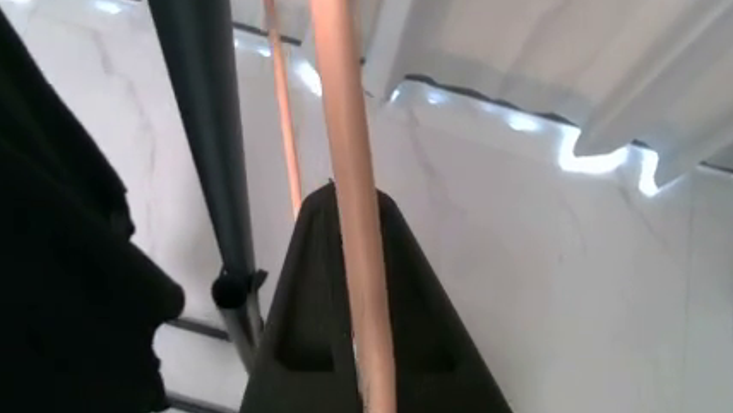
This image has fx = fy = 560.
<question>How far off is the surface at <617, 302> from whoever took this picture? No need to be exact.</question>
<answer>approx. 123 cm</answer>
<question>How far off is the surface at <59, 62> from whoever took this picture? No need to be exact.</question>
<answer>approx. 123 cm</answer>
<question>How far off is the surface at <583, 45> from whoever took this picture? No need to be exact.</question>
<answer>approx. 115 cm</answer>
